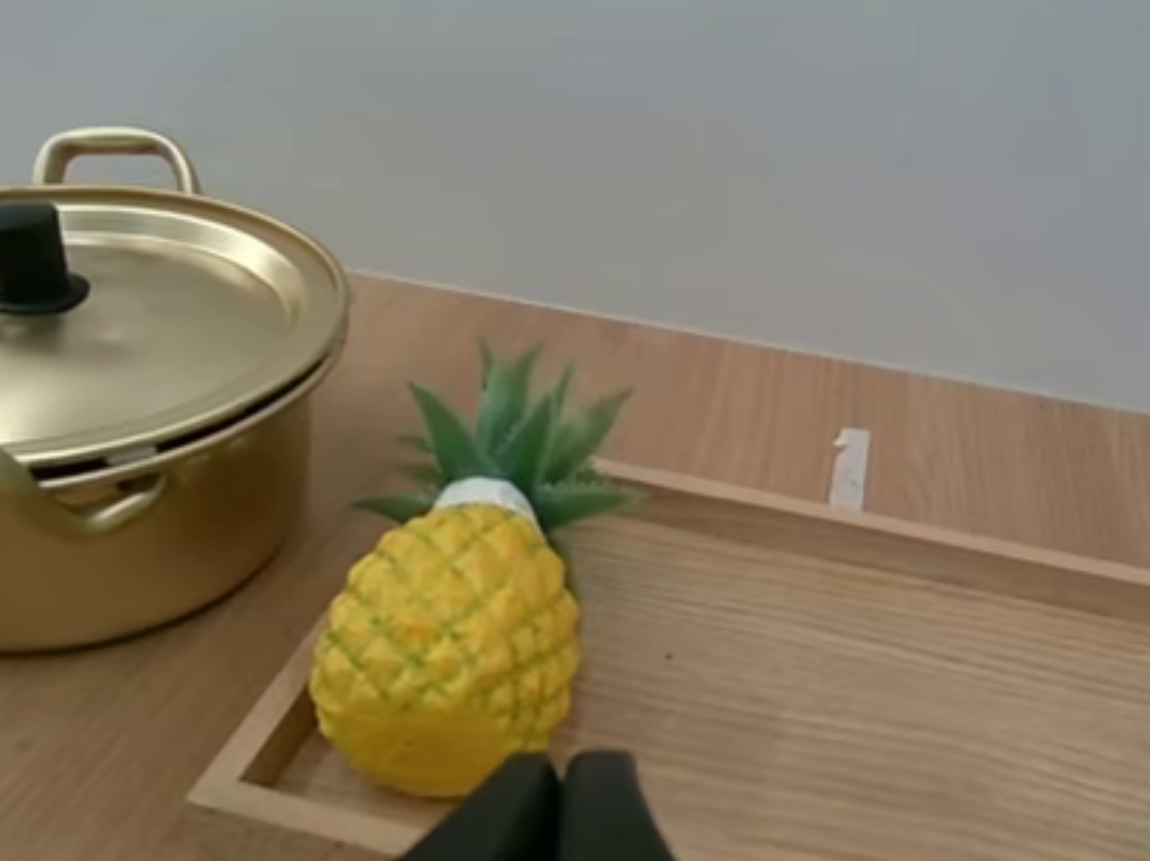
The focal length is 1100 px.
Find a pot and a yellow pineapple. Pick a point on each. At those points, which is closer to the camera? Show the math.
Pot: pixel (49, 381), depth ≈ 27.3 cm
Yellow pineapple: pixel (448, 645), depth ≈ 22.7 cm
Comparison: 22.7 < 27.3
Answer: yellow pineapple
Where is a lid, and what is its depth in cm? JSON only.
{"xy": [60, 322], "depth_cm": 29.2}
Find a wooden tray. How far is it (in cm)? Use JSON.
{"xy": [1010, 800], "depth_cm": 27.7}
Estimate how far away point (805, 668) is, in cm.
30.9
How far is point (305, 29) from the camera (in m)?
0.448
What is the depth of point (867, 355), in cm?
48.1
